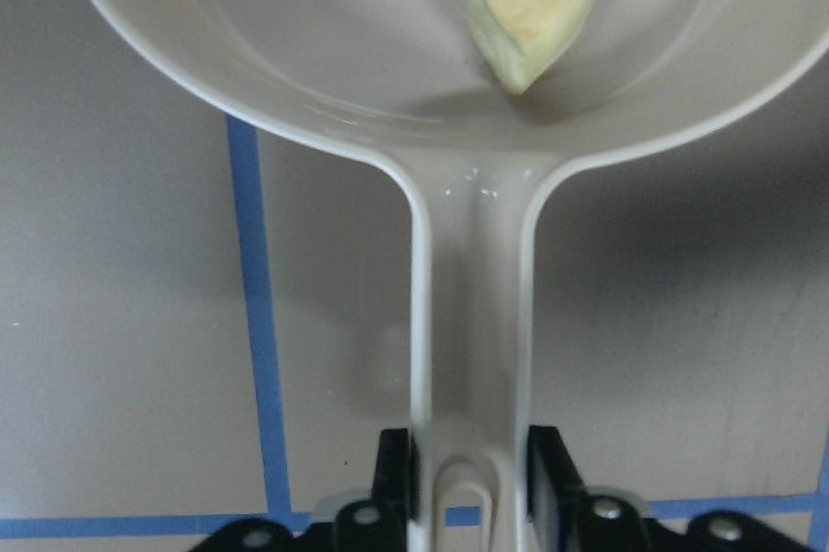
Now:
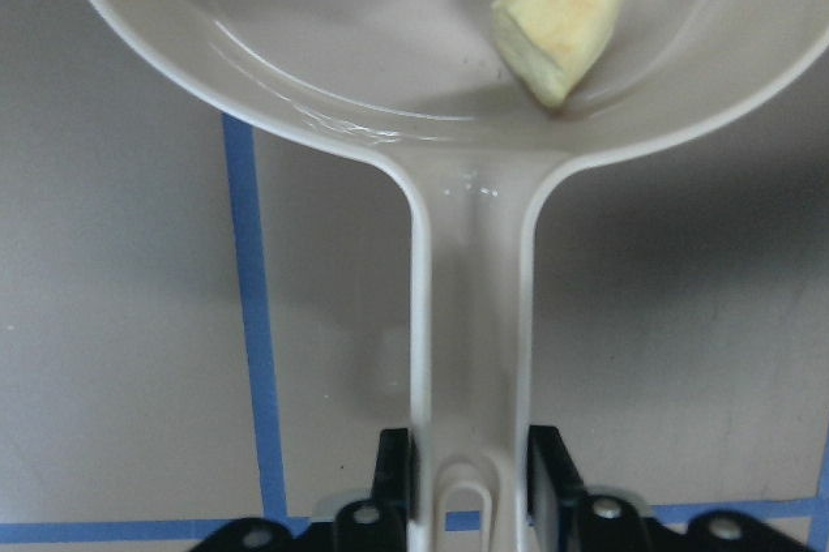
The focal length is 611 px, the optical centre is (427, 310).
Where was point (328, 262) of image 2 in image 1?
[331, 259]
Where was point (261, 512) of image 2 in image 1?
[265, 507]
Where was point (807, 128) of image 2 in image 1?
[807, 124]
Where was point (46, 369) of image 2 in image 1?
[51, 366]
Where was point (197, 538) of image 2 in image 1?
[202, 534]
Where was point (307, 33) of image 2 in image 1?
[309, 30]
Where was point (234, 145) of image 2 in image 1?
[238, 145]
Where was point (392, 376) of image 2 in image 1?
[394, 372]
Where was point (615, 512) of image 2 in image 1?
on the gripper
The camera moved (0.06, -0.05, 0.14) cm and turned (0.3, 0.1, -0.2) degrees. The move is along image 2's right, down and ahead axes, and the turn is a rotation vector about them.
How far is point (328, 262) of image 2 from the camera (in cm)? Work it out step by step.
Match in image 1: (331, 259)
Lens distortion: small
Without the rotation = (331, 259) rotated by (-0.3, -0.1, 0.2) degrees = (330, 262)
Shift in x = 330 - 328 = 2 px, too small to triangulate
Estimated depth ≈ 22.6 cm
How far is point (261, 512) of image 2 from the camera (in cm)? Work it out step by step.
Match in image 1: (265, 507)
Lens distortion: small
Without the rotation = (265, 507) rotated by (-0.3, -0.1, 0.2) degrees = (263, 510)
Shift in x = 263 - 261 = 2 px, too small to triangulate
Estimated depth ≈ 25.6 cm
